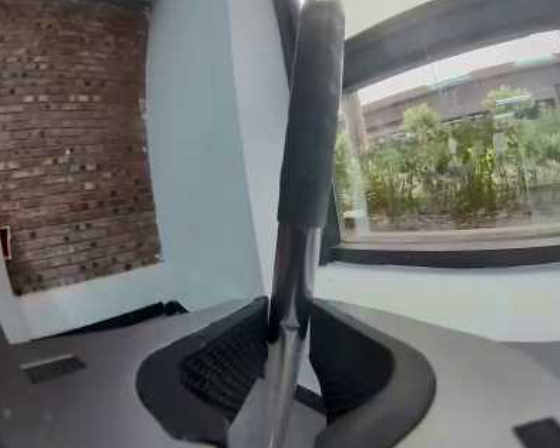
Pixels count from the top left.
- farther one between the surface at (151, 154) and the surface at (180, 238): surface at (151, 154)
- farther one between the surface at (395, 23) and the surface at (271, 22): surface at (271, 22)
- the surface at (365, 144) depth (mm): 652
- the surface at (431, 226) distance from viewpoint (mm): 567
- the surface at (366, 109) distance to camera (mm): 615
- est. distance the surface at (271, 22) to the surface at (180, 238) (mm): 1065
